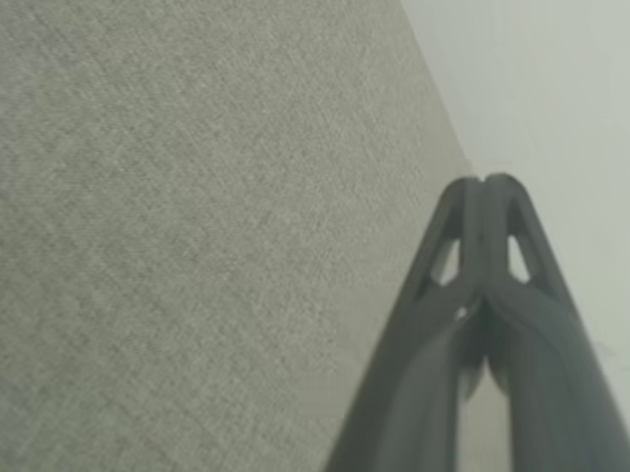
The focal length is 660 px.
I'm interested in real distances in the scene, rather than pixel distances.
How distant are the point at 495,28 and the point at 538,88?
0.263 ft

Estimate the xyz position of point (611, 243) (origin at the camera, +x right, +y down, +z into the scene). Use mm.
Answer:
(356, 15, 754)

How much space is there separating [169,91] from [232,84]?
0.03 meters

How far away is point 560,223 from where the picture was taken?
0.75 metres

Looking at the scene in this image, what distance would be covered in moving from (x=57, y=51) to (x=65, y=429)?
92mm

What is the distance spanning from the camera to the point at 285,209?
0.25 metres

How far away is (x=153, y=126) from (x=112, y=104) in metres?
0.01

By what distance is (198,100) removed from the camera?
0.733 ft

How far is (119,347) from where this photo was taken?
195mm

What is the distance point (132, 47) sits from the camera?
203 millimetres

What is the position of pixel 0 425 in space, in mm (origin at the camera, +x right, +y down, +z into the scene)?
(-66, 40, 171)

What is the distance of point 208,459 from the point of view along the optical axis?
0.22m

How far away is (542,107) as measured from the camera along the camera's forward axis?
65.5 cm

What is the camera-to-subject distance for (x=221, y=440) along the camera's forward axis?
8.73 inches

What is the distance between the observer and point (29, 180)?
177mm

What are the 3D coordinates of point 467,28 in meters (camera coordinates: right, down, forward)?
(0.145, -0.205, 0.624)

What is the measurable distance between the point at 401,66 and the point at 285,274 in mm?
159

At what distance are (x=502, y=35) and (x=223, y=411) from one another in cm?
50.7
